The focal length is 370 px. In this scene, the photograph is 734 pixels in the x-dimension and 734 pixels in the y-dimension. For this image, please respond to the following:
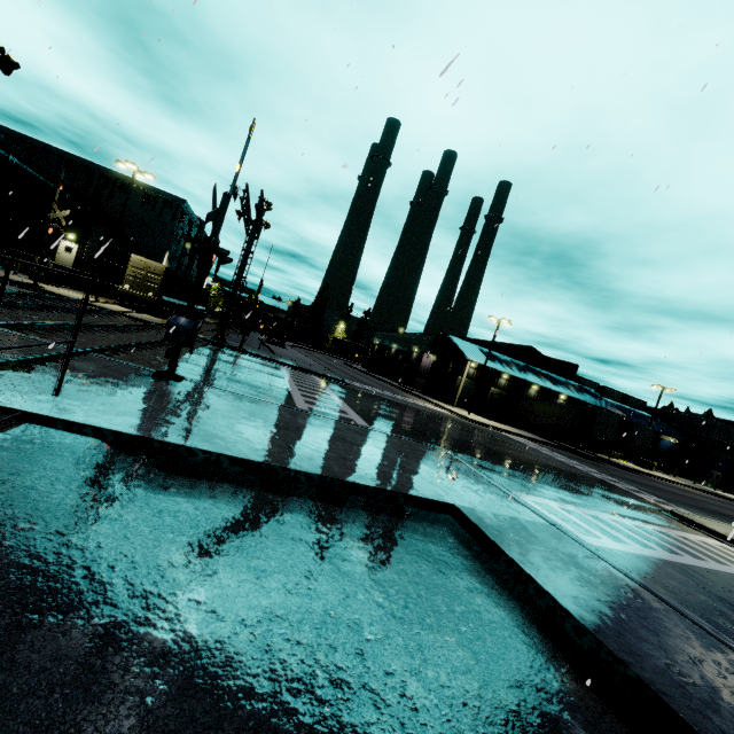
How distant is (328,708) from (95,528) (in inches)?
106

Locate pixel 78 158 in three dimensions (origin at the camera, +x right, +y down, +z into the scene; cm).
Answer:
(-3844, -2774, 4891)

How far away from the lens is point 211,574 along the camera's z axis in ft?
12.5

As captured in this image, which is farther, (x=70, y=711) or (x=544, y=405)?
(x=544, y=405)

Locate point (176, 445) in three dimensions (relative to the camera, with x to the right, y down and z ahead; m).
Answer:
(-2.94, 1.21, 5.65)

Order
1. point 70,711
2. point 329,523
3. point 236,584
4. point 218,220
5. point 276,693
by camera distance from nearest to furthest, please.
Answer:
point 70,711
point 276,693
point 236,584
point 329,523
point 218,220

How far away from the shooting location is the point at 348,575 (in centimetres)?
456

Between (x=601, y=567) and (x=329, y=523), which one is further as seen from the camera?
(x=601, y=567)

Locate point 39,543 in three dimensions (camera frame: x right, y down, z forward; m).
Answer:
(-2.79, 1.50, 3.13)

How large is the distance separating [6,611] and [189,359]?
14.3 m

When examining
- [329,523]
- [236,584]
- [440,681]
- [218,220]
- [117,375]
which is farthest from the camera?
[218,220]

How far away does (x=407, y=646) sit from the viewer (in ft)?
12.2

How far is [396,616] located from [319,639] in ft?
3.43

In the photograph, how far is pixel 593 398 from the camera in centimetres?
4719

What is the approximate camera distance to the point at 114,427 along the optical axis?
5.49 m

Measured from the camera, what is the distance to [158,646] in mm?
2797

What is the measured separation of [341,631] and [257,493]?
9.25 feet

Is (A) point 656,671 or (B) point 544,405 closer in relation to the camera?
(A) point 656,671

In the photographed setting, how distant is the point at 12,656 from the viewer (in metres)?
2.27

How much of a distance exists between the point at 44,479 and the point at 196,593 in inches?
85.0

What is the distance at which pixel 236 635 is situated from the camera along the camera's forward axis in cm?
317

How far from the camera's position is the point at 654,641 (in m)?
4.44

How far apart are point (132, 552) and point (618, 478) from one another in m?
29.4
